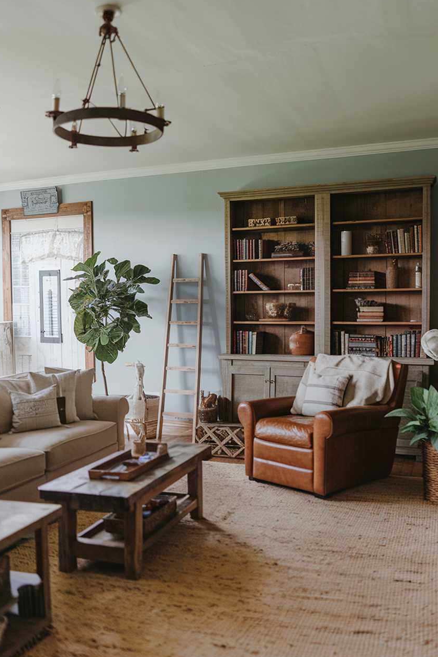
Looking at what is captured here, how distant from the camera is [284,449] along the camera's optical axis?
4.07 metres

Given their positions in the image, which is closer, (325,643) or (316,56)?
(325,643)

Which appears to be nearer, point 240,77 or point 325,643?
point 325,643

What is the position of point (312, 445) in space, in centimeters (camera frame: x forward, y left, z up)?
(391, -63, -79)

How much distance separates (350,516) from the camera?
3619 mm

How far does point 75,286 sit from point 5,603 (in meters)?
5.00

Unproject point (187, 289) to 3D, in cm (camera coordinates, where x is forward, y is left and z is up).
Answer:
(638, 34, 43)

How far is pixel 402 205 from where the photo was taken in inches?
216

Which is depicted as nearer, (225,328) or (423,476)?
(423,476)

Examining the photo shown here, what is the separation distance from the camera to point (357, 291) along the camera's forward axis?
215 inches

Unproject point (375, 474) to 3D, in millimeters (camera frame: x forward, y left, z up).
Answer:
(4269, -1156, -1074)

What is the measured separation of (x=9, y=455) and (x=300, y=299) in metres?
3.43

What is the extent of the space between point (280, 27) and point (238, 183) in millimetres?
2958

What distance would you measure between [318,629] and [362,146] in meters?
4.46

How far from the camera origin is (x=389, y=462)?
4367mm

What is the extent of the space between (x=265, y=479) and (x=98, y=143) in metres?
2.58

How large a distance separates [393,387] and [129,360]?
3315 millimetres

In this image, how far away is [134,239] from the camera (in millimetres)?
6609

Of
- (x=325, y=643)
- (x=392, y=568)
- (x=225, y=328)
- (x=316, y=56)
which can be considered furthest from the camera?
(x=225, y=328)

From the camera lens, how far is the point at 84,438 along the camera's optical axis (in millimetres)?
3996

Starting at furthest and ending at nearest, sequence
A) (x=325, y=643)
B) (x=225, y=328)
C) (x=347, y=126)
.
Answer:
(x=225, y=328)
(x=347, y=126)
(x=325, y=643)

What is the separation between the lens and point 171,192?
6413 mm

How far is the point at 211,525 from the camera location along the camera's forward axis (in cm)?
348
